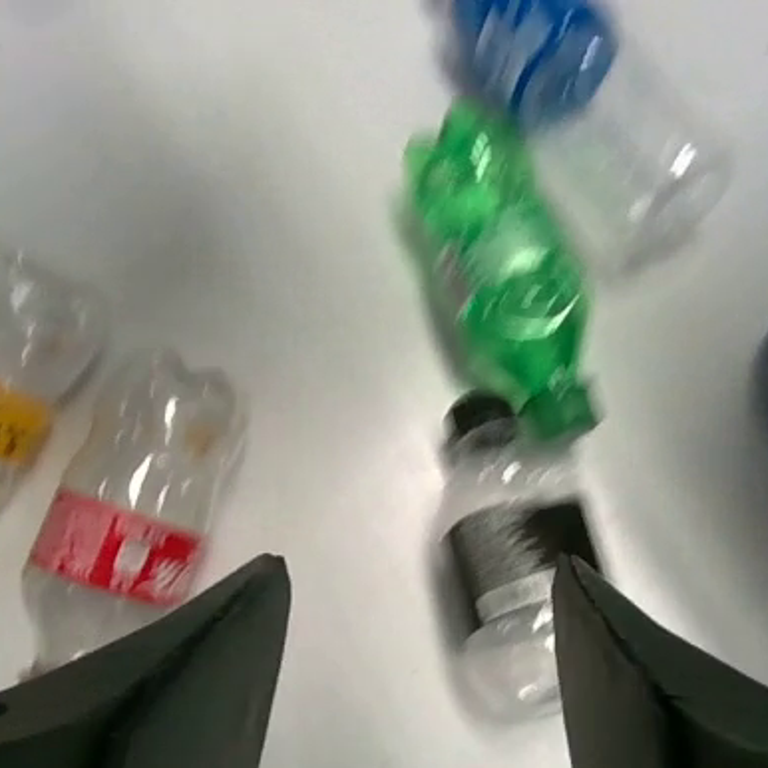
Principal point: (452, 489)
Using a camera-centered coordinate system with x right, y down, z forward, where is the green bottle, in inches?
(0.9, -3.4, 12.9)

Measured from the camera, what are the coordinates of the red label along x right, y down, z forward? Please use inches.
(-5.2, 0.8, 11.5)

